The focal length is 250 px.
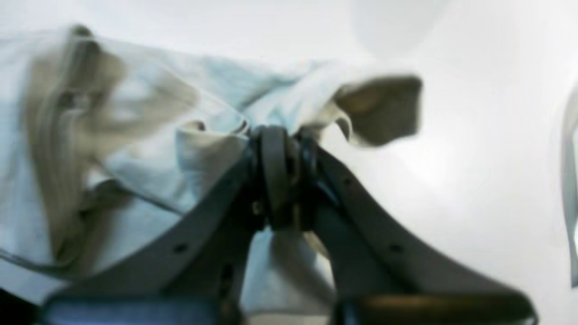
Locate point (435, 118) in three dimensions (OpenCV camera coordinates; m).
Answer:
(0.134, -0.041, 0.228)

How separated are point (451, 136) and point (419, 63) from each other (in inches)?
2.96

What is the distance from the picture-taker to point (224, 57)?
20.5cm

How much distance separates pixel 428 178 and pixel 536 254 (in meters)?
0.121

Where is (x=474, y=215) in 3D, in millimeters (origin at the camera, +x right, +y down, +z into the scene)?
(164, 47, 219)

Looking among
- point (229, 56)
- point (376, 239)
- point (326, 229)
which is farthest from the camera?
point (229, 56)

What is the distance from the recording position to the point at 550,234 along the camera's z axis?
0.736ft

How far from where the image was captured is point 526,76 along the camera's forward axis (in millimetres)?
247

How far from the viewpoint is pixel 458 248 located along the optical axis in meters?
0.213

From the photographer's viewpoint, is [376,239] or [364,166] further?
[364,166]

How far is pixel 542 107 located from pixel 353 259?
0.307m

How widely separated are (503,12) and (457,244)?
245 mm

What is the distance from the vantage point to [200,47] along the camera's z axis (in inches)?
8.30

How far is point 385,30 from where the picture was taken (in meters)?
0.235

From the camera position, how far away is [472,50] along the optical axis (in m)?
0.244

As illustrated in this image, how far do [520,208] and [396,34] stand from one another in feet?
0.652

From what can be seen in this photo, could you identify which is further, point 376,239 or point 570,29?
point 570,29

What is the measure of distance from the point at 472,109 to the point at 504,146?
0.046 metres

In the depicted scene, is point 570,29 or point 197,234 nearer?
point 197,234

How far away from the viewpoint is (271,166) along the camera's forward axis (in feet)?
0.314

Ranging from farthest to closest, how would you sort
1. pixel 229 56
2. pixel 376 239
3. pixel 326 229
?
pixel 229 56, pixel 326 229, pixel 376 239

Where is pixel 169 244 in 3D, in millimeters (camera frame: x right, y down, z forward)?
(-28, 19, 58)

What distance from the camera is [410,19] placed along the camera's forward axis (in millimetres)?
240
